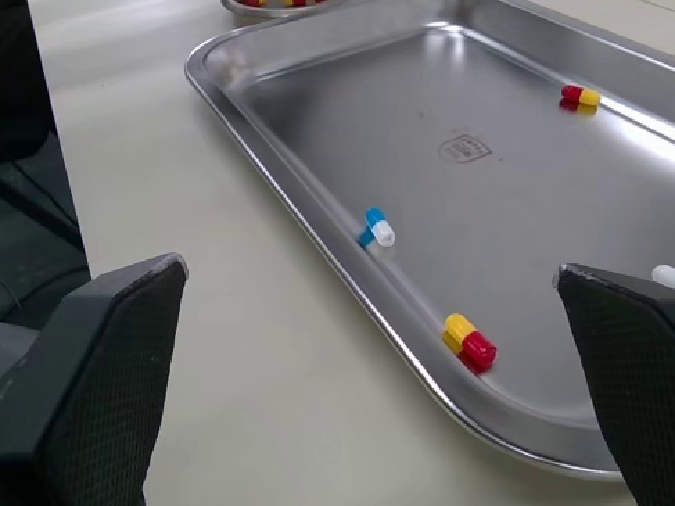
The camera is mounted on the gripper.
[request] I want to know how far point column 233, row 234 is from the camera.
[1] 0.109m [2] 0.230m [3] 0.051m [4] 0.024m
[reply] 2
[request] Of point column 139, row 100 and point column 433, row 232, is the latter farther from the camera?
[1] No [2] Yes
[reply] 1
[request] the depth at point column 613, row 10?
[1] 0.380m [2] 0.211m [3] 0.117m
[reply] 1
